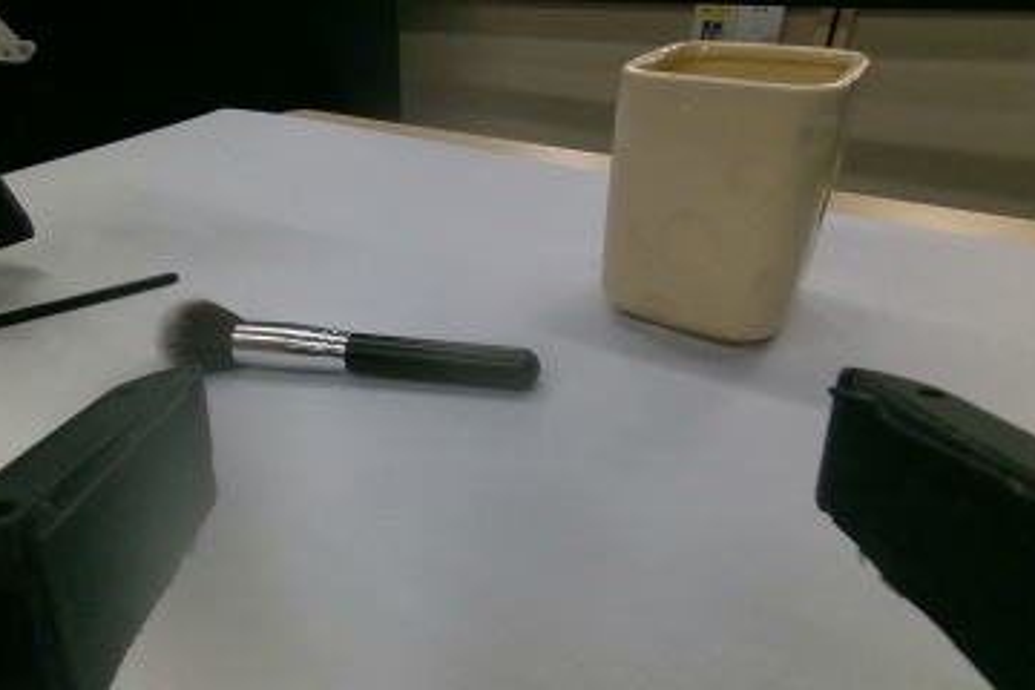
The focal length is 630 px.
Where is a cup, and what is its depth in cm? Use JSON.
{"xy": [728, 179], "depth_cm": 23.1}
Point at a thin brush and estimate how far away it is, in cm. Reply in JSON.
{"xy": [21, 311], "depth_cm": 32.2}
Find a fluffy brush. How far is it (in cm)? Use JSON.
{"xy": [352, 349], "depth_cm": 25.9}
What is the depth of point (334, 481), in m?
0.217
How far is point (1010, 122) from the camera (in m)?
1.146
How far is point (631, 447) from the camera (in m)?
0.224
